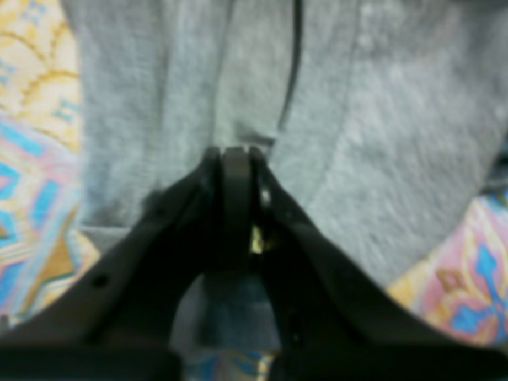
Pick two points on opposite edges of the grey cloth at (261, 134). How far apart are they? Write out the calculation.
Physical size ≈ 19.0 cm
Endpoints: (83, 134), (506, 134)
Size in the image = 506 - 83 = 423 px
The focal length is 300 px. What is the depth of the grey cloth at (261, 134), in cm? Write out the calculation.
Distance = focal length × physical size / size in the image = 300 × 19.0 / 423 = 13.5 cm
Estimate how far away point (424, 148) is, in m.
0.133
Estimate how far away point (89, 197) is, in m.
0.131
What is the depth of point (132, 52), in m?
0.123
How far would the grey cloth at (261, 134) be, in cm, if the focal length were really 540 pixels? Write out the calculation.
Distance = focal length × physical size / size in the image = 540 × 19.0 / 423 = 24.3 cm
